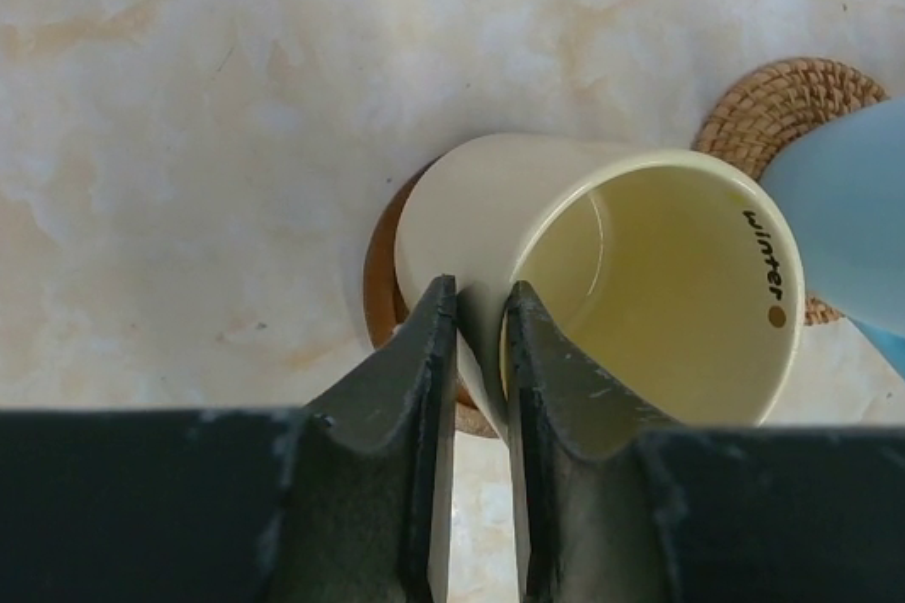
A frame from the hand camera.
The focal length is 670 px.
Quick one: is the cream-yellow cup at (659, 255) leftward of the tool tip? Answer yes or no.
No.
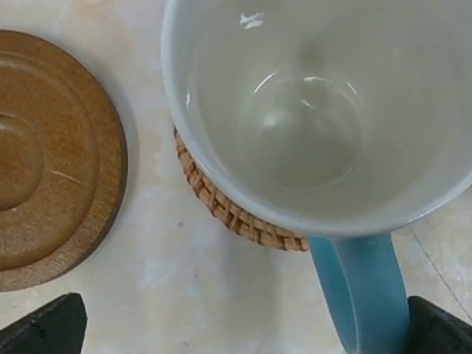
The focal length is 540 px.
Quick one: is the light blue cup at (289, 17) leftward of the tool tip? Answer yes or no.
No.
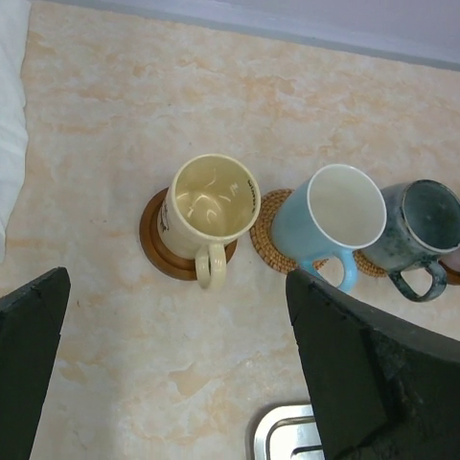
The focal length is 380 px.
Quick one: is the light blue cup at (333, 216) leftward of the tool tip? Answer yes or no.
No.
